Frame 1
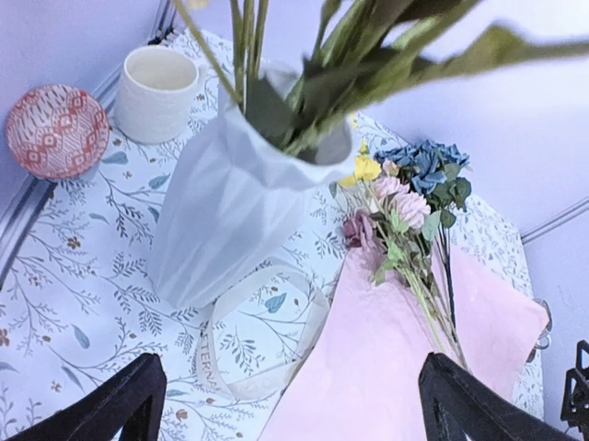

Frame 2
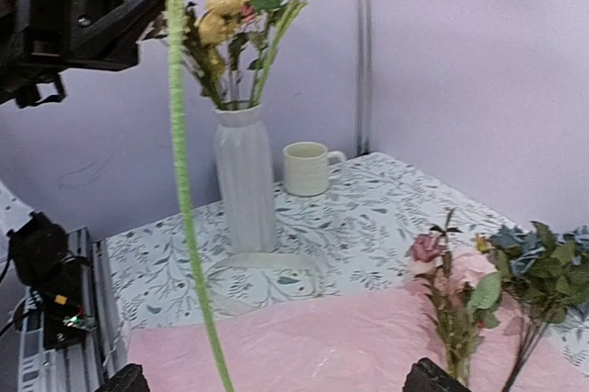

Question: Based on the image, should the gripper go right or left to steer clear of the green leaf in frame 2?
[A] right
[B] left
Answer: B

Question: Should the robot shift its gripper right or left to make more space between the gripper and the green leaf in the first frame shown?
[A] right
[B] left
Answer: B

